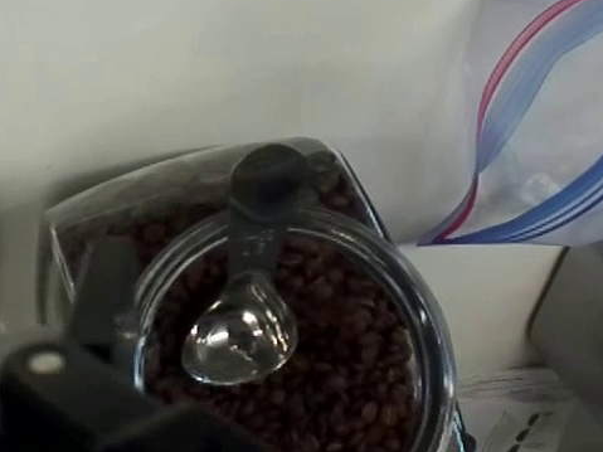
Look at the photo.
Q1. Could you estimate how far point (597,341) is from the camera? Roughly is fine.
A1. Around 62 cm.

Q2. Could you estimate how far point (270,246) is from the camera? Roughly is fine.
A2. Around 35 cm.

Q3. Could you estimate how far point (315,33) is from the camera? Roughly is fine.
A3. Around 44 cm.

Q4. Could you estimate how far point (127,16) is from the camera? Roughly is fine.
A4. Around 39 cm.

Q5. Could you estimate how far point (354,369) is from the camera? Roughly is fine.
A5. Around 42 cm.

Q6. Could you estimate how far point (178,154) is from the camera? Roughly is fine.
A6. Around 44 cm.

